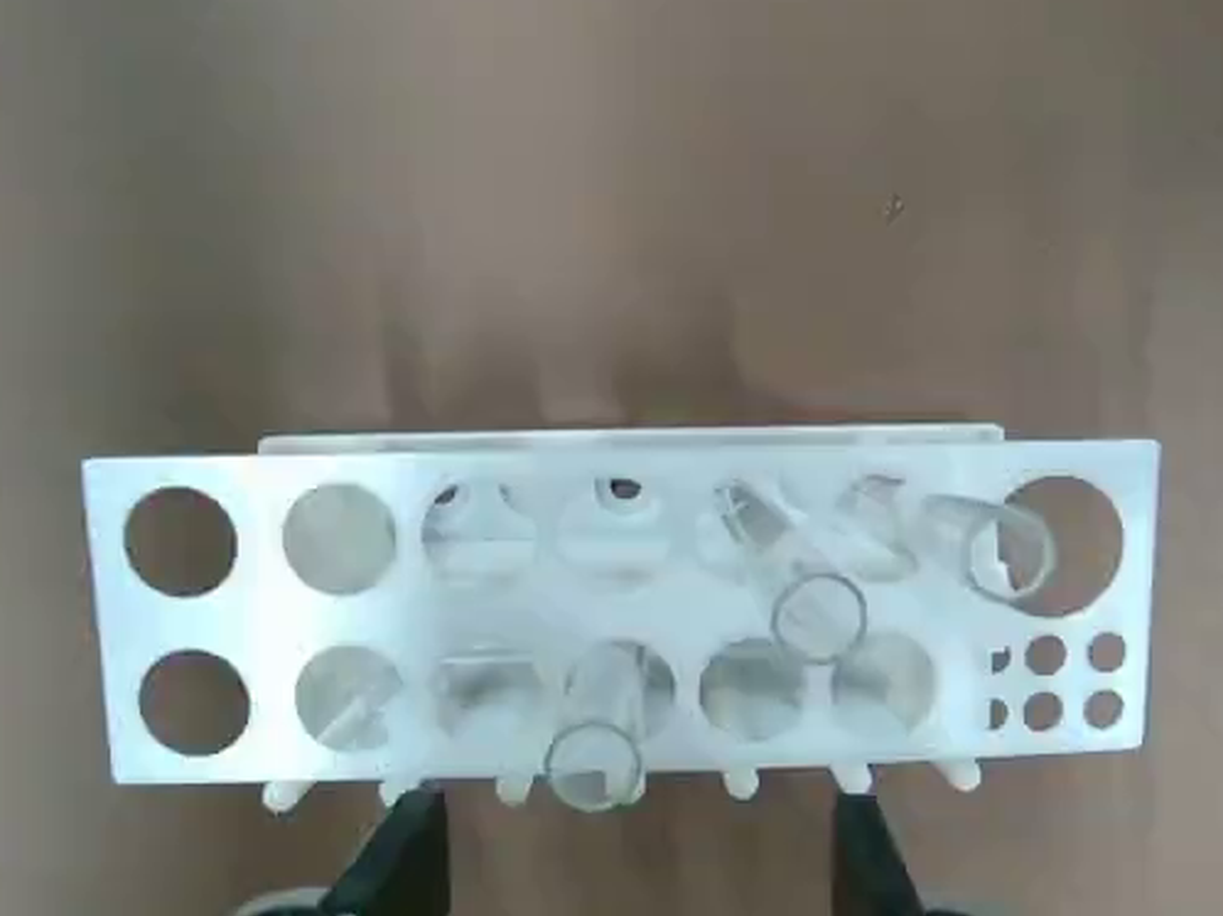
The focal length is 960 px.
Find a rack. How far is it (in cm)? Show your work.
Pixel: (615, 610)
Opposite edges: (99, 629), (1150, 609)
Span in the image = √((1150 - 99)² + (629 - 609)²) = 1051 px
Real span ≈ 21.9 cm
Depth = focal length · real span / span in the image = 960 · 21.9 / 1051 = 20.0 cm
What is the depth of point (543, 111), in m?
0.272
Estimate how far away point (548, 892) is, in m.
0.305
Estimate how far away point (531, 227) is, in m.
0.276
